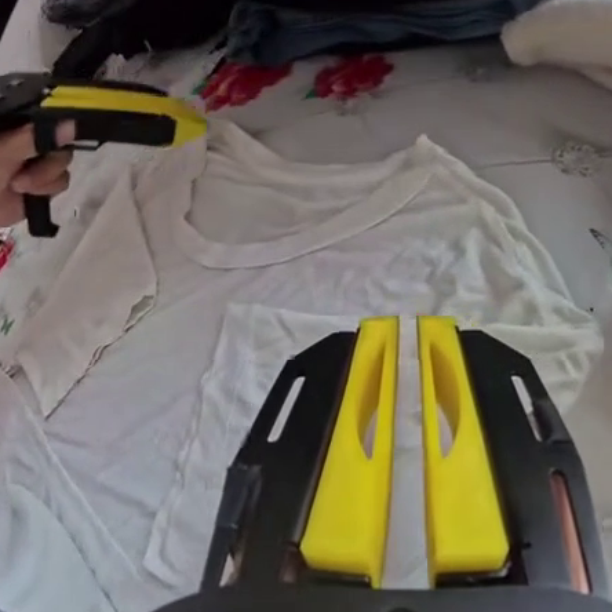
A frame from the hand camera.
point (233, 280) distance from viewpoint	301 millimetres
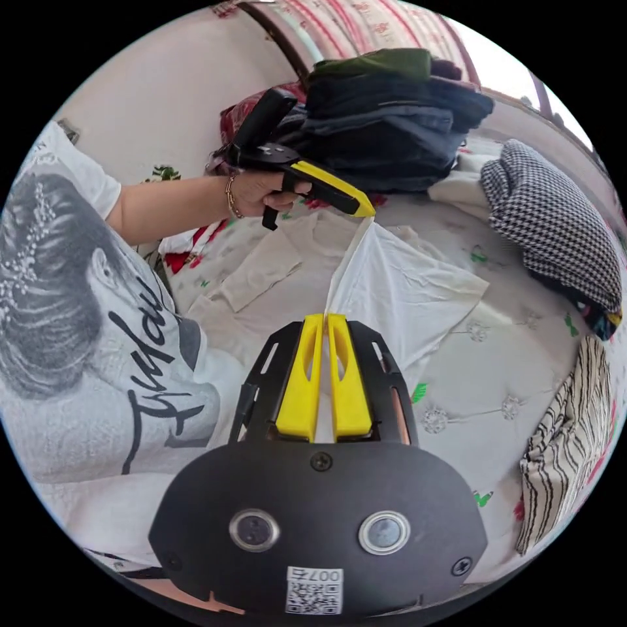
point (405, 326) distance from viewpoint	255 millimetres
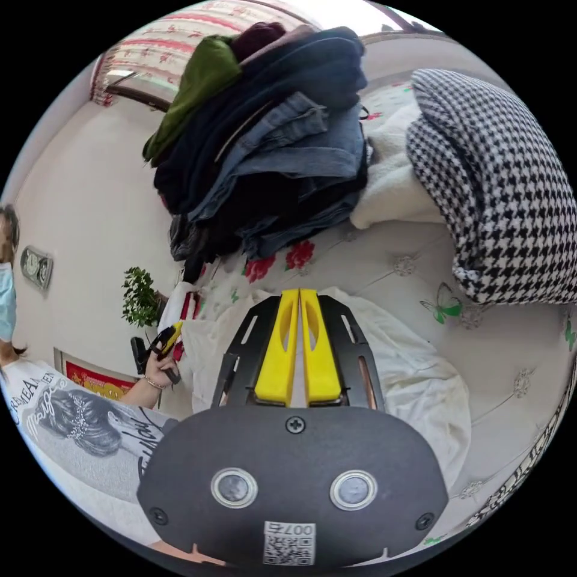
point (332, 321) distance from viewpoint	88 millimetres
